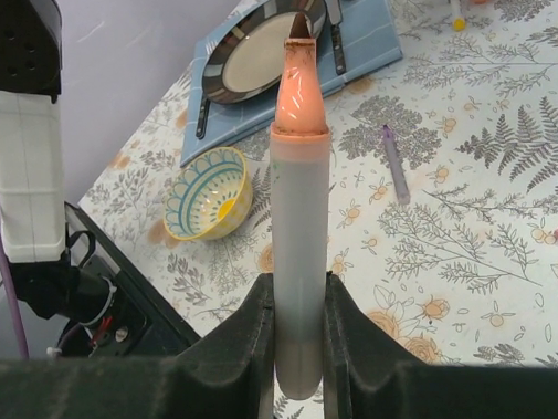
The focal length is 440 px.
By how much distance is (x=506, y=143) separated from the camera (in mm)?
381

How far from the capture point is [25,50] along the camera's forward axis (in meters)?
0.34

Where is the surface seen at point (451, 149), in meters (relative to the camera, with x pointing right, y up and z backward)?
(0.167, 0.058, -0.411)

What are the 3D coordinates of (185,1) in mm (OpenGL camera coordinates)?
(-172, 382, -824)

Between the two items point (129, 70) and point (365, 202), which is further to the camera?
point (129, 70)

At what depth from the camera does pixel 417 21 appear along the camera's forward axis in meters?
0.53

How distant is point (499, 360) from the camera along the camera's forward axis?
0.970 ft

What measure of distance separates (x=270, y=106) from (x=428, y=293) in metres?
0.35

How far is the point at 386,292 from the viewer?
37.3 cm

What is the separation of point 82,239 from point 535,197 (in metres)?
0.64

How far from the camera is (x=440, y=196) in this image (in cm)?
39.2

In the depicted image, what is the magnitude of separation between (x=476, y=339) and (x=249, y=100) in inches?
17.86

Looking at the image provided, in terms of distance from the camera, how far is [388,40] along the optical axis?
53.9 centimetres

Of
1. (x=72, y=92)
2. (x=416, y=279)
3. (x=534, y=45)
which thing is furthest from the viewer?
(x=72, y=92)

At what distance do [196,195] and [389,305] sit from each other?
289 millimetres

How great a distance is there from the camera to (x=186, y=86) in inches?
31.02

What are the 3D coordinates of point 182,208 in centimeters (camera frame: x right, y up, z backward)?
(-11.6, 0.1, -53.9)

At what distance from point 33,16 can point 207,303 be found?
307 millimetres

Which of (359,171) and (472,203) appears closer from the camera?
(472,203)

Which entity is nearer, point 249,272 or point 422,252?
point 422,252

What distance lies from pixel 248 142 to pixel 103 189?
1.014ft

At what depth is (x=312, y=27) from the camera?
0.62 m

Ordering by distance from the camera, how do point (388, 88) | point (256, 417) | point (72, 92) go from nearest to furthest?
1. point (256, 417)
2. point (388, 88)
3. point (72, 92)
